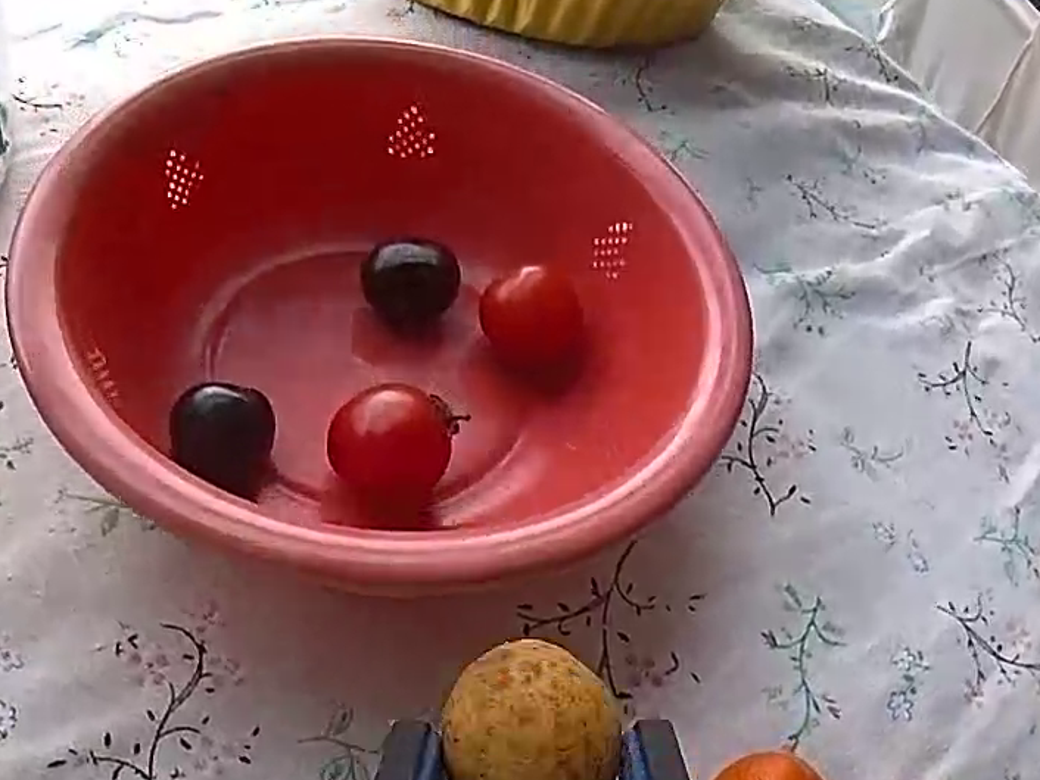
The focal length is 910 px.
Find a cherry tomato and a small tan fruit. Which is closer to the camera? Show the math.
Cherry tomato: at (536, 324), depth ≈ 26.6 cm
Small tan fruit: at (528, 717), depth ≈ 11.5 cm
Comparison: 11.5 < 26.6
Closer: small tan fruit
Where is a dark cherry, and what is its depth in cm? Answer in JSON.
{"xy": [226, 424], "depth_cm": 22.6}
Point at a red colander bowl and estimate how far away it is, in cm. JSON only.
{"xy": [201, 231], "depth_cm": 26.2}
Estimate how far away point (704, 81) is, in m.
0.412
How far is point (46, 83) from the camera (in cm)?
30.3
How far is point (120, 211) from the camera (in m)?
0.228
